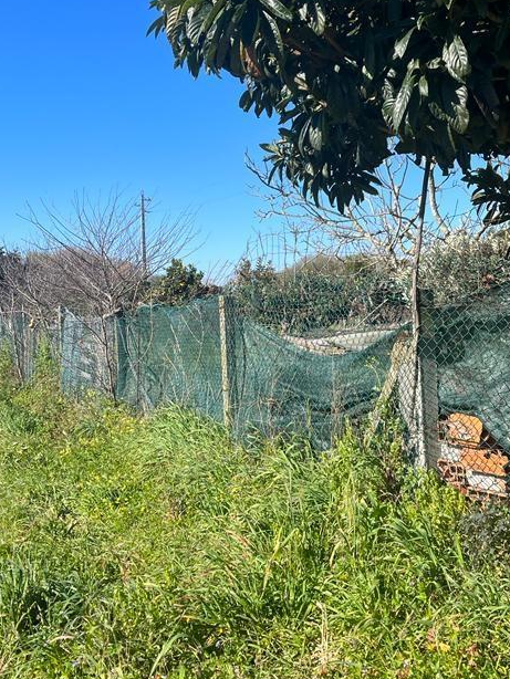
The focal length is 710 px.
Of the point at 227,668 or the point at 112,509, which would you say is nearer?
the point at 227,668

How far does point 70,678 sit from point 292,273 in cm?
406

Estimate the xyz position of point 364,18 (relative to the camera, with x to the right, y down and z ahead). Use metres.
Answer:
(0.60, -1.77, 3.85)

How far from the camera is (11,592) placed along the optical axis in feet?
12.0

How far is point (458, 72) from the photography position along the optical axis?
3011 millimetres

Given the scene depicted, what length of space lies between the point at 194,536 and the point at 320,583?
1.08m

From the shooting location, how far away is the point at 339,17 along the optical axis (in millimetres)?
3914

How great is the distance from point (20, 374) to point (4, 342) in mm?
2733

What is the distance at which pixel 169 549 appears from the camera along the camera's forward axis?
4.33 meters

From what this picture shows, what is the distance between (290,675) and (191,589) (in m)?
0.71

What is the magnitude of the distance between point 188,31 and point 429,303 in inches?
85.9

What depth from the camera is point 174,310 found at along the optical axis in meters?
7.64

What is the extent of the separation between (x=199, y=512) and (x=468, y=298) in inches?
89.9

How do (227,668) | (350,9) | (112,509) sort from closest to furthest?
(227,668), (350,9), (112,509)

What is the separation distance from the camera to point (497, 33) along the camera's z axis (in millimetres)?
3150

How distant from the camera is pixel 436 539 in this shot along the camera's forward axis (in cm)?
366

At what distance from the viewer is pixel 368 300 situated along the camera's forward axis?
5347 mm

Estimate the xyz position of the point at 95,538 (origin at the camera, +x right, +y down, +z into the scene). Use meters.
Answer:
(-1.08, 1.34, 4.84)

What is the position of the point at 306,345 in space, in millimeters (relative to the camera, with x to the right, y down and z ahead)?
(416, 46, 5661)

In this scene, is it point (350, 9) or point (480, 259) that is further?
point (480, 259)

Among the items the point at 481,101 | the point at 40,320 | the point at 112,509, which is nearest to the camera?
the point at 481,101

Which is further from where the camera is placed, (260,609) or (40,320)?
(40,320)

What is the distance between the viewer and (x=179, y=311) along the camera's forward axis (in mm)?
7520
